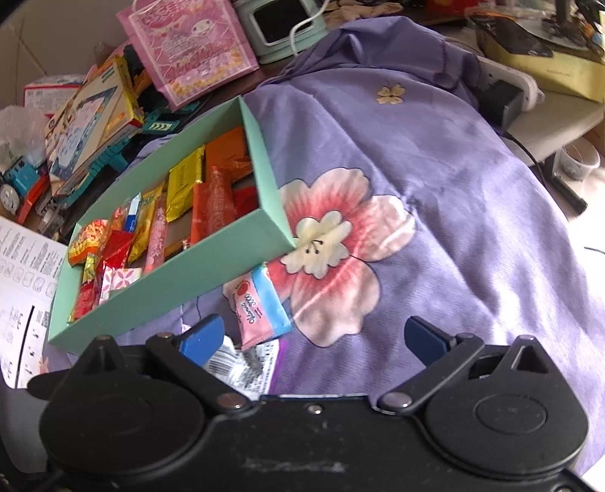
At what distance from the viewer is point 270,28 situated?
444mm

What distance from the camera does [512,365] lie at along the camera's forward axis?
6.2 cm

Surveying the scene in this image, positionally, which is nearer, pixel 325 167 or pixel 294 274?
pixel 294 274

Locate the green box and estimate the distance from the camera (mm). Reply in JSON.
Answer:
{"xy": [169, 288], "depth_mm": 232}

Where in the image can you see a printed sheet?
(22, 272)

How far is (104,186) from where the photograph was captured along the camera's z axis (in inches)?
22.06

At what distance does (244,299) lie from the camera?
8.35 inches

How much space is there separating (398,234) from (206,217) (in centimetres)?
18.7

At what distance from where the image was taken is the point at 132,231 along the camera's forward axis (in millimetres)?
325

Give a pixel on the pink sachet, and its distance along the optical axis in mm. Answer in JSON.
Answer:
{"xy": [261, 307], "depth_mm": 205}

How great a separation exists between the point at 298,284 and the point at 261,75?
48.8cm

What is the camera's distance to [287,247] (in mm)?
234

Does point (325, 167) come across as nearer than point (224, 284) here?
No

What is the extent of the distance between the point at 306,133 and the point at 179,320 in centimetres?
24.9

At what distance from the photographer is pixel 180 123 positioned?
1.661 ft

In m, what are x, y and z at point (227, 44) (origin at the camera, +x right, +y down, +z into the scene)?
(-0.179, -0.425, 0.448)

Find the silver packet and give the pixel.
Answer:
(242, 364)

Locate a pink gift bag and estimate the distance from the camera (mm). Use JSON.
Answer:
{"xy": [188, 41], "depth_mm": 393}

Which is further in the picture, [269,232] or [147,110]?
[147,110]

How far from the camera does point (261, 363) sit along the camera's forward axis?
0.606ft

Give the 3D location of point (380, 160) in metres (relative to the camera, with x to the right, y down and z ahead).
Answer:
(0.066, -0.087, 0.259)

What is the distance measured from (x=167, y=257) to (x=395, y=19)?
0.49 meters
